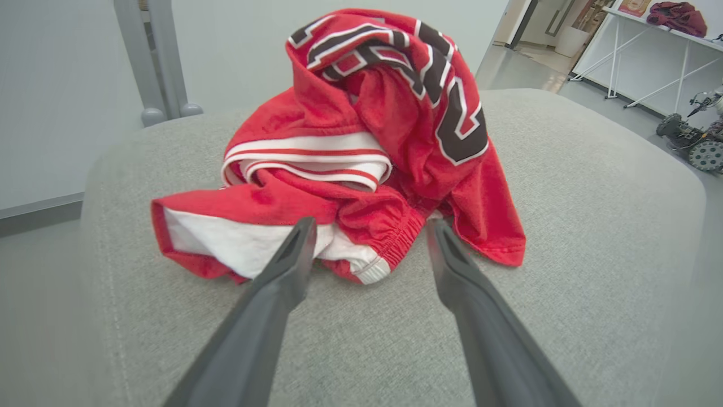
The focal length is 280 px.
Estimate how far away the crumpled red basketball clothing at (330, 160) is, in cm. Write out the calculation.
Physical size ≈ 15.3 cm
Endpoints: (314, 21), (344, 277)
Size in the image = sqrt((344 - 314)^2 + (277 - 21)^2) = 258 px
Depth = focal length * physical size / size in the image = 280 * 15.3 / 258 = 16.6 cm
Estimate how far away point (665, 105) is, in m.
2.476
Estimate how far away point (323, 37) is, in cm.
15.4
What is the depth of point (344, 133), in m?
0.172
